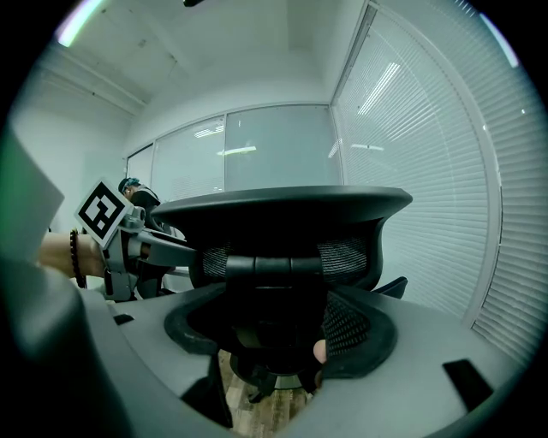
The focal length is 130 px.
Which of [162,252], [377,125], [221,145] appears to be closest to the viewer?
[162,252]

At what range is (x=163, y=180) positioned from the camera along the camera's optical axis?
1.415 meters

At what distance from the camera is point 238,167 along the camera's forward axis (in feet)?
4.328

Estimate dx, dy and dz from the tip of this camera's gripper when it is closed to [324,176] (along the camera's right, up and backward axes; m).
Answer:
(0.507, 0.482, -1.147)

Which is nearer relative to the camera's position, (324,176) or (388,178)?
(388,178)

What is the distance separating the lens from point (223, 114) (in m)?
1.303

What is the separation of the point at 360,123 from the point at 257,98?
1.269m

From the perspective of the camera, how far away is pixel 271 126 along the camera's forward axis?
1282 mm

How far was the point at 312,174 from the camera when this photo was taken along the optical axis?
1.261 meters

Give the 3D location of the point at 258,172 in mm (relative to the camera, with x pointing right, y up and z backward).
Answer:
(-182, 481, -1303)

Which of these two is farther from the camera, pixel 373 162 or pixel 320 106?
pixel 320 106

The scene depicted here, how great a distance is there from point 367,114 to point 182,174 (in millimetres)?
1971

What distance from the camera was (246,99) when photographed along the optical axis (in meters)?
1.282

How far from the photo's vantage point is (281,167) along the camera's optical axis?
1.284m

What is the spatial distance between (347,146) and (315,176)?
428mm

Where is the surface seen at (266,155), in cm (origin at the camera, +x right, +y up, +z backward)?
(-9.4, 67.1, -129.4)

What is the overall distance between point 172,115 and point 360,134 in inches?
99.54

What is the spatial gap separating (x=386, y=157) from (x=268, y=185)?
3.347ft

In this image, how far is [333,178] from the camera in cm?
124.7

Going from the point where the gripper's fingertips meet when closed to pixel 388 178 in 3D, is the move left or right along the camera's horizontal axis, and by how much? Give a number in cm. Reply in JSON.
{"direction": "right", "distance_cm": 67.4}

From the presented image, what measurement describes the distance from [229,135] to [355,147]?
1.329 metres

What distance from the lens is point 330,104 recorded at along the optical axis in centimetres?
118.2

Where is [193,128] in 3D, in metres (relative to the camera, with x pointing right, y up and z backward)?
(-1.087, 1.196, -1.353)

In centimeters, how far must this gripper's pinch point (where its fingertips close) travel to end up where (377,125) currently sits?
105.1

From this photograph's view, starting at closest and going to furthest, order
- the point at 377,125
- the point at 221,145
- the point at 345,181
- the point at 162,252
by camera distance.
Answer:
the point at 162,252 < the point at 377,125 < the point at 345,181 < the point at 221,145
